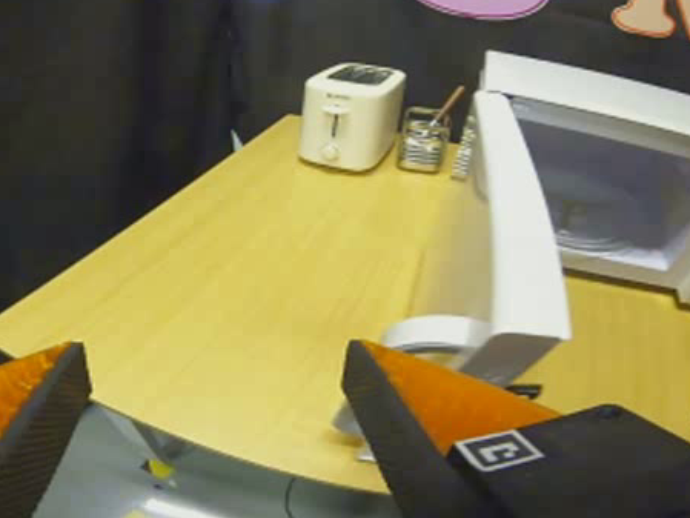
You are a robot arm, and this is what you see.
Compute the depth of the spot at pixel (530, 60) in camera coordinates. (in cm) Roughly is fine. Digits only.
63
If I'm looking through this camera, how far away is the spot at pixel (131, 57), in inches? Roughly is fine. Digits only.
24
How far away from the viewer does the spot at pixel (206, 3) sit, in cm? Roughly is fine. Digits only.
73
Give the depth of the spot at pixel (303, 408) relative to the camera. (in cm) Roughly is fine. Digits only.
38
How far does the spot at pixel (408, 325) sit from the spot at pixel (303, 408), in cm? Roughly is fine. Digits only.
18
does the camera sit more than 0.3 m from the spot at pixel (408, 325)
nope
